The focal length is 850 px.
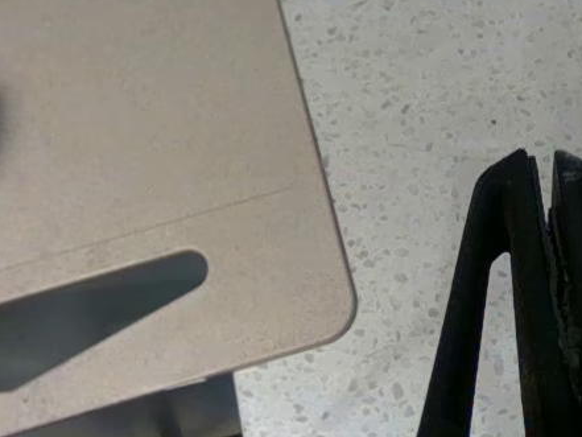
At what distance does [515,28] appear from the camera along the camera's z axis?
34.0 centimetres

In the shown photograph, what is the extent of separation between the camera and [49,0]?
0.387m

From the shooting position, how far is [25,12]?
1.271ft

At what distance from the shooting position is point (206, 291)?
0.329m

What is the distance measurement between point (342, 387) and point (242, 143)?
10.6 cm

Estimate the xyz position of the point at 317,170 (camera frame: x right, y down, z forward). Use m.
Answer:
(0.012, -0.019, 0.337)

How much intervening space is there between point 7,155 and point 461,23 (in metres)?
0.190

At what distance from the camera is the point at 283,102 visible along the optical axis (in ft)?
1.148

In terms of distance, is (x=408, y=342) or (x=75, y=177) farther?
(x=75, y=177)

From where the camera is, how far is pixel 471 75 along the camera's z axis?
337mm

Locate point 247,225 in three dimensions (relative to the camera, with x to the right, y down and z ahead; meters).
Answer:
(-0.015, 0.003, 0.335)

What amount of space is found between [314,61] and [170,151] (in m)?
0.068

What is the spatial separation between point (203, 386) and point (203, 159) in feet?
0.290

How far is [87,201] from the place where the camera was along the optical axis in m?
0.352

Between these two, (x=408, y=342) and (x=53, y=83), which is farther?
(x=53, y=83)

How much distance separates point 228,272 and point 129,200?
51mm

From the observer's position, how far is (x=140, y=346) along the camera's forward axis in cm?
32.7

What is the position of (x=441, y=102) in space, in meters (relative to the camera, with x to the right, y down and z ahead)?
(0.061, -0.047, 0.336)

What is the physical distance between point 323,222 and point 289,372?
58 mm

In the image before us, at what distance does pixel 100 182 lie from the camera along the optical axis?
35.4 centimetres
